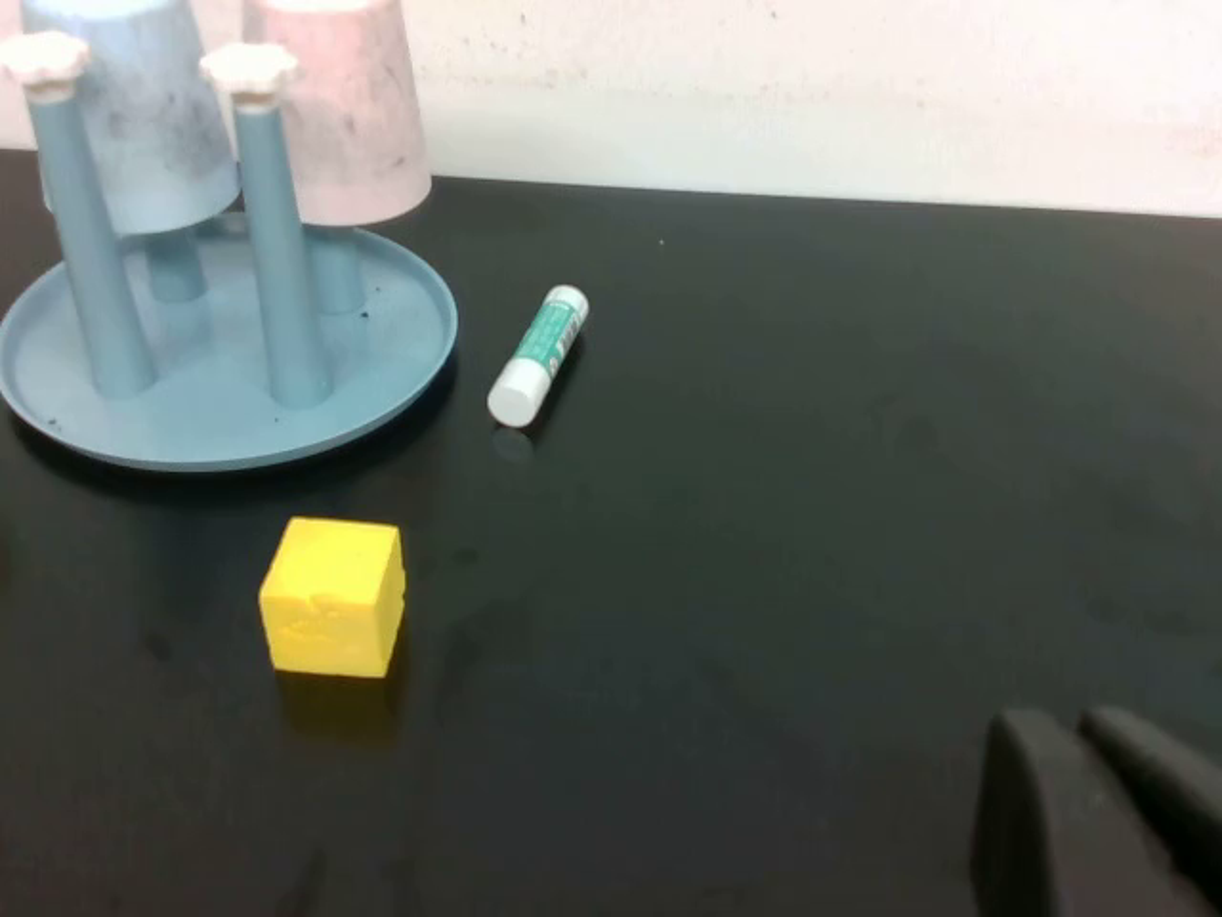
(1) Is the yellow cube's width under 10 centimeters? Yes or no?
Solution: yes
